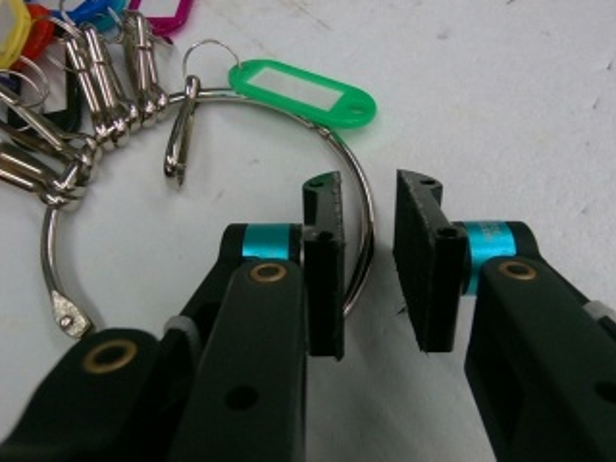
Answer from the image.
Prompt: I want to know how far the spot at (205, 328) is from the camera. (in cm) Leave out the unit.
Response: 7.4

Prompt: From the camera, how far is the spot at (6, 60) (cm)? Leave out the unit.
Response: 12.1

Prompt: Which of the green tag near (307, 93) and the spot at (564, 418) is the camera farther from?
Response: green tag near (307, 93)

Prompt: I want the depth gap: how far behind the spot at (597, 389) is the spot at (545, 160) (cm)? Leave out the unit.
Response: 7.1

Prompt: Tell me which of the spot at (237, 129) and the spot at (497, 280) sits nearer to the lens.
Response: spot at (497, 280)

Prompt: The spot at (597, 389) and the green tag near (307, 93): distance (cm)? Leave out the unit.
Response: 11.1

